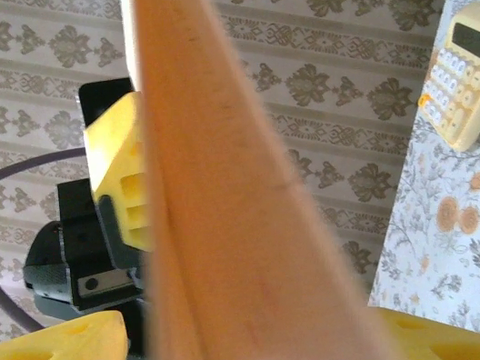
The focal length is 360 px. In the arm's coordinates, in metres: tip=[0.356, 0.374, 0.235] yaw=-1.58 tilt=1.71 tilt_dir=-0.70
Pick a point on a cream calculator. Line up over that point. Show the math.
Cream calculator: pixel (471, 74)
Spot straight below the gripper: right of the image
Offset right in the image ≈ 0.256 m, after correcting for the viewing angle (in raw pixels, the point is left of the landing spot)
Offset up in the image ≈ 0.204 m
Image right, in the arm's axes = (cos(yaw), sin(yaw)) = (cos(-1.58), sin(-1.58)) = (-0.009, -1.000)
Image up, in the arm's axes = (-sin(yaw), cos(yaw)) = (1.000, -0.009)
Move = offset right × image right + offset up × image up = 0.256 × (-0.009, -1.000) + 0.204 × (1.000, -0.009) = (0.202, -0.258) m
Goal = tip + move = (0.356, 0.374) + (0.202, -0.258) = (0.558, 0.116) m
Distance to move = √(0.202² + (-0.258)²) = 0.328 m
Lined up before moving (within 0.02 m)? 0.328 ≥ 0.02, so no
